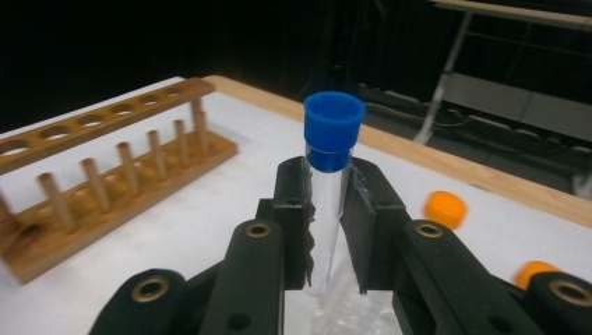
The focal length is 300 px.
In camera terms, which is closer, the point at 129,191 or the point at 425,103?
the point at 129,191

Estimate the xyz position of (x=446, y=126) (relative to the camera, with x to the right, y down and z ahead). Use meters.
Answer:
(0.913, -0.247, 1.834)

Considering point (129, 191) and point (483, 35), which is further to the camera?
point (483, 35)

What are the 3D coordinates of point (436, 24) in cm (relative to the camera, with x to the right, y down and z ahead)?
(84.5, -85.7, 181.0)

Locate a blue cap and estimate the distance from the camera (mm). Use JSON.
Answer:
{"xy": [333, 129], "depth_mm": 65}

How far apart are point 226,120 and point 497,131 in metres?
1.965

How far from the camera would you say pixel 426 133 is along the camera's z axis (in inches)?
65.54

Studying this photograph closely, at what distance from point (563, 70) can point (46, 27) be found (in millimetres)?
2140

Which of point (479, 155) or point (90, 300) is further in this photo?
point (479, 155)

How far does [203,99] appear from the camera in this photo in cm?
51.6

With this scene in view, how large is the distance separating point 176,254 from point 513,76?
194.2 centimetres

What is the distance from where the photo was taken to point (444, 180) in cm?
38.2

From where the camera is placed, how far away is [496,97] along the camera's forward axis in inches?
57.94

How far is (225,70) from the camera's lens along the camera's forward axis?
1.645m

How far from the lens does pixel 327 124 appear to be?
6.4 centimetres

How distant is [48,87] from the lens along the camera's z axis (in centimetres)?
86.6

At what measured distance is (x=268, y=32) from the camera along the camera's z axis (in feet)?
4.869

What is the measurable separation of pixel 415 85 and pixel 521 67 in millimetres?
611
